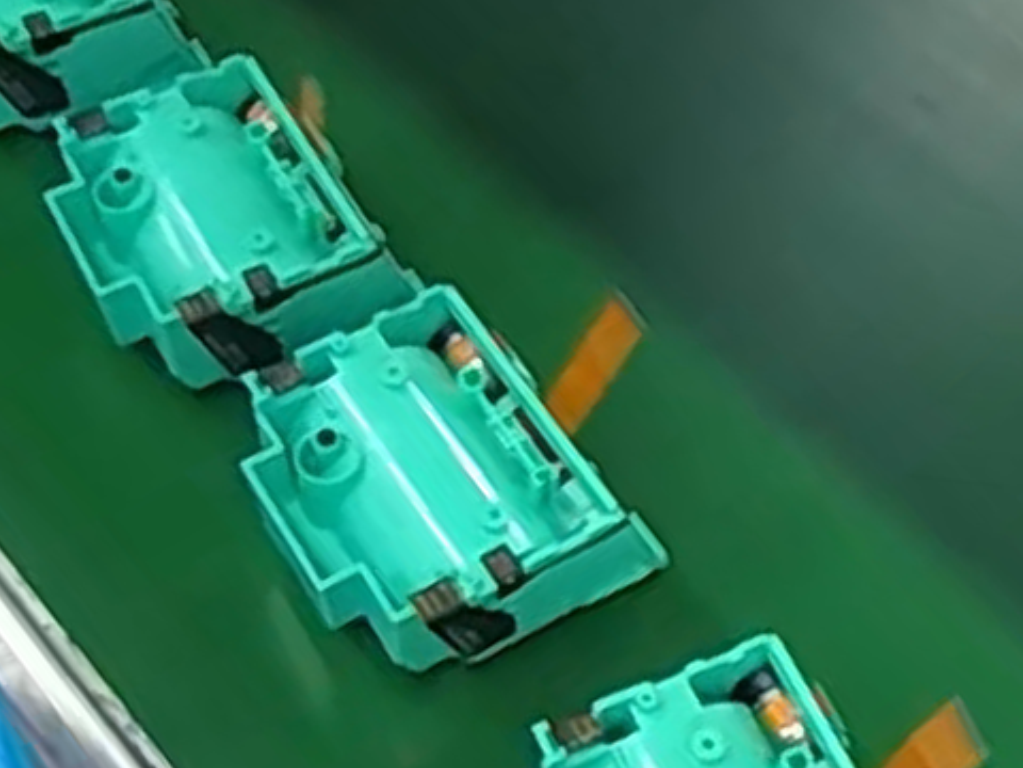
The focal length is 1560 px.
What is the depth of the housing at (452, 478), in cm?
35.0
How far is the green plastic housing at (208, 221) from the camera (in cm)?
39.1
